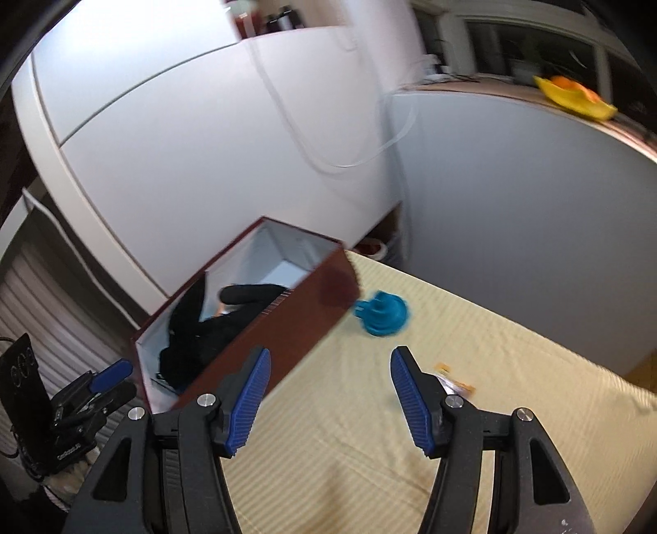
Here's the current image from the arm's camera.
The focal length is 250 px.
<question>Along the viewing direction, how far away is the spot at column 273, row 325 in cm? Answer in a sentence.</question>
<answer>The camera is separated from the spot at column 273, row 325 by 25.1 cm.</answer>
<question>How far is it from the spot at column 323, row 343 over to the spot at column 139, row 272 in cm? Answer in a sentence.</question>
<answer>The distance separating the spot at column 323, row 343 and the spot at column 139, row 272 is roughly 28.1 cm.</answer>
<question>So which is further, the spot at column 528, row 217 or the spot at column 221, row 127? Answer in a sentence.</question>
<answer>From the camera's viewpoint, the farther of the spot at column 528, row 217 and the spot at column 221, row 127 is the spot at column 528, row 217.</answer>
